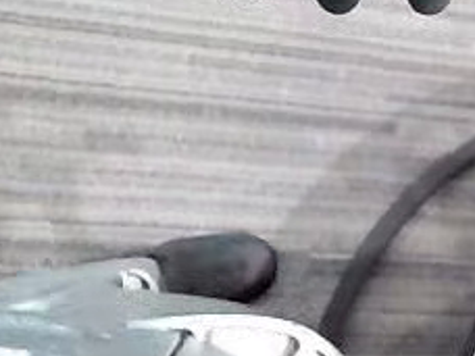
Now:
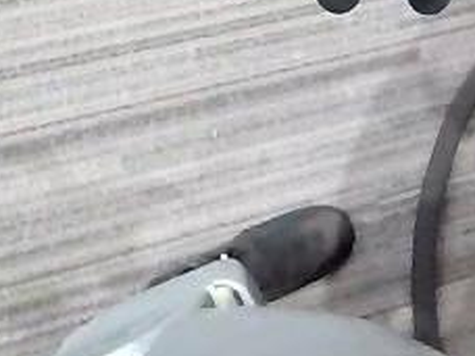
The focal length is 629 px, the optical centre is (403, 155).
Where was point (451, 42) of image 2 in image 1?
[429, 128]
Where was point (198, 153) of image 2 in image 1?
[159, 150]
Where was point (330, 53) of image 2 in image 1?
[313, 100]
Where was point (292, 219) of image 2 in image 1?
[223, 241]
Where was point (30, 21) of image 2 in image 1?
out of view
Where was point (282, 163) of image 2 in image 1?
[233, 186]
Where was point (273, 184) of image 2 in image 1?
[218, 203]
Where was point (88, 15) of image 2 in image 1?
out of view
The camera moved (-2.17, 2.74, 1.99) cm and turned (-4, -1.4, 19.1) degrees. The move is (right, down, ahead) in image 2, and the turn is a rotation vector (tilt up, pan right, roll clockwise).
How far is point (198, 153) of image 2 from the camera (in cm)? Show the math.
Match in image 1: (159, 150)
Lens distortion: small
Corrected for the turn = (159, 150) rotated by (4, 1.4, -19.1) degrees = (181, 184)
Disparity in y = 184 - 153 = 31 px
Pixels from centre = 184 - 155 = 29 px
Depth = (focal length * move down - pixels from centre * move ahead) / disparity = (629 * 2.74 - 29 * 1.99) / 31 = (1723.46 - 57.71) / 31 = 1665.75 / 31 = 53.7 cm
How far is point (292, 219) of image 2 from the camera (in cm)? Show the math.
Match in image 1: (223, 241)
Lens distortion: small
Corrected for the turn = (223, 241) rotated by (4, 1.4, -19.1) degrees = (271, 248)
Disparity in y = 248 - 219 = 29 px
Pixels from centre = 248 - 155 = 93 px
Depth = (focal length * move down - pixels from centre * move ahead) / disparity = (629 * 2.74 - 93 * 1.99) / 29 = (1723.46 - 185.07) / 29 = 1538.39 / 29 = 53.0 cm
